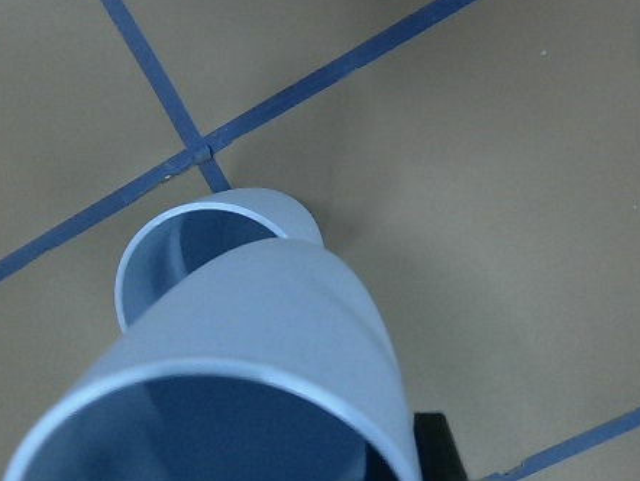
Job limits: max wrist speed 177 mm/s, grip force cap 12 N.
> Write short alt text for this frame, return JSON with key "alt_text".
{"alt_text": "Two light blue cups, one overlapping the other, above a grey-brown surface with blue lines"}
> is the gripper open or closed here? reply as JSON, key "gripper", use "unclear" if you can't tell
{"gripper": "unclear"}
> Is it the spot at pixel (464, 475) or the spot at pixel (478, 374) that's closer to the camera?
spot at pixel (464, 475)
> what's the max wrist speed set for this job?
177 mm/s
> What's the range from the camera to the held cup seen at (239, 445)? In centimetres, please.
20.3
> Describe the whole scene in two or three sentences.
Two pale blue cups are seen from above, with the nearer one large at the bottom left and partly covering the other. The surface behind them is a plain grey-brown crossed by darker blue lines. A small piece of something black shows at the bottom edge, beside the nearer cup.
